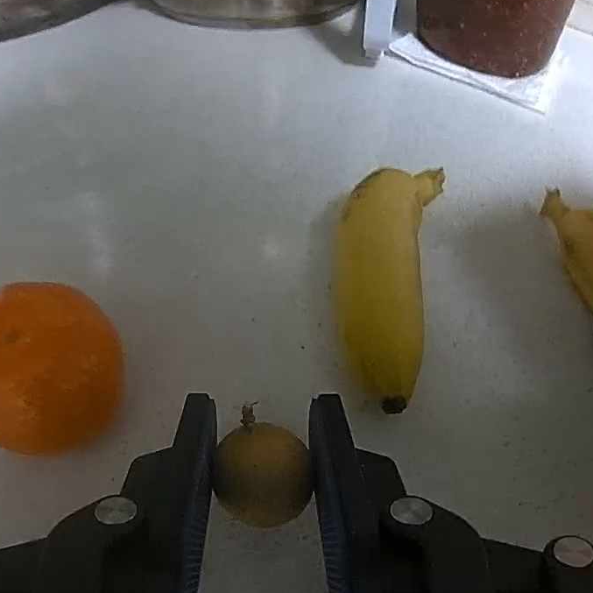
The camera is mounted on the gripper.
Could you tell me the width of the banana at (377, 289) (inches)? 1.0 inches
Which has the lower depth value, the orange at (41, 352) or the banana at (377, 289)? the orange
